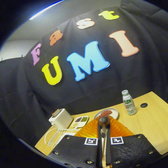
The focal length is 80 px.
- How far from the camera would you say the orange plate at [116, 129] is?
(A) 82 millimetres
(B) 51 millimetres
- (A) 82 millimetres
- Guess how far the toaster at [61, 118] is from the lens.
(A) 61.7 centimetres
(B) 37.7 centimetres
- (A) 61.7 centimetres
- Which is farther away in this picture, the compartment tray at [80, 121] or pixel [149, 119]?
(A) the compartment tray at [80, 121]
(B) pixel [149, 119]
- (A) the compartment tray at [80, 121]
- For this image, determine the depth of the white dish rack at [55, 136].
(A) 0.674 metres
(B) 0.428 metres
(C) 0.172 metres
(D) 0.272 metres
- (B) 0.428 metres
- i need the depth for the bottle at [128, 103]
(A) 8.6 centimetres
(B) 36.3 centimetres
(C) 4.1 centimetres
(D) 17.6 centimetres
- (B) 36.3 centimetres
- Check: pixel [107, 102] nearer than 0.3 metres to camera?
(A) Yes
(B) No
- (B) No
